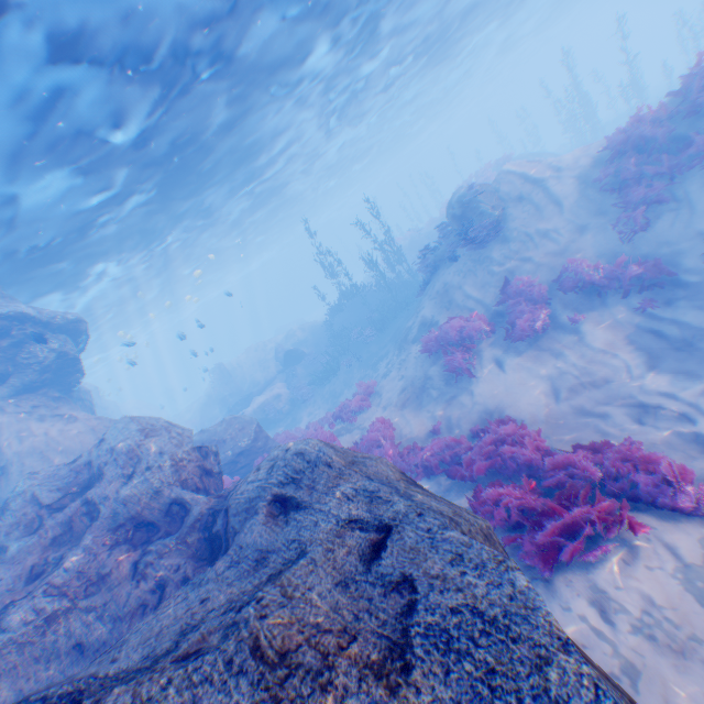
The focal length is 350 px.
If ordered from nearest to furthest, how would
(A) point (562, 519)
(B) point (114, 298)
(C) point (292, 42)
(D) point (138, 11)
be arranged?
(A) point (562, 519)
(D) point (138, 11)
(C) point (292, 42)
(B) point (114, 298)

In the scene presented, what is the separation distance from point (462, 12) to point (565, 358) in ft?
76.9

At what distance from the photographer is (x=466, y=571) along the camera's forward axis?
297 cm

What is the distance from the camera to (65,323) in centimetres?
1484

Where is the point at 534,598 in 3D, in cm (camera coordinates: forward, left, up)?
(256, -132, -180)

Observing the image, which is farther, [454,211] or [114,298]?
[114,298]

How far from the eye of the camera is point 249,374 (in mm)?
31844

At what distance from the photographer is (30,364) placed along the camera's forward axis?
13664 mm

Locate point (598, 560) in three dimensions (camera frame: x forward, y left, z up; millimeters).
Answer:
(4598, -3226, -2723)

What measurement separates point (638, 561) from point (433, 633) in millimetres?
3549

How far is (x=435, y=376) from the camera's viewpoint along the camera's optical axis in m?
12.5

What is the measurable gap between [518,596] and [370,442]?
8.62 metres

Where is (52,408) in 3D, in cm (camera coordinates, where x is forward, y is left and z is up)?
(1359, 1158, -219)

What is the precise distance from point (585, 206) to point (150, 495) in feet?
51.2

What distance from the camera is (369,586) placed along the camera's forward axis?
329cm

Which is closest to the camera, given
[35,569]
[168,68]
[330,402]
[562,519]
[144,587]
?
[562,519]

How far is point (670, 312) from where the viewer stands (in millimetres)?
9234

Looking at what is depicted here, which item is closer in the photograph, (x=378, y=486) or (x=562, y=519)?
(x=378, y=486)

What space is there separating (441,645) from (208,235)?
31382 mm

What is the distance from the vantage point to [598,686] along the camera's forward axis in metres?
2.00

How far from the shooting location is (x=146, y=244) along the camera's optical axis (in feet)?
71.7

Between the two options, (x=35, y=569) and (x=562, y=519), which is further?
(x=35, y=569)

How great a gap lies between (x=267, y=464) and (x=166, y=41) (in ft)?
37.7
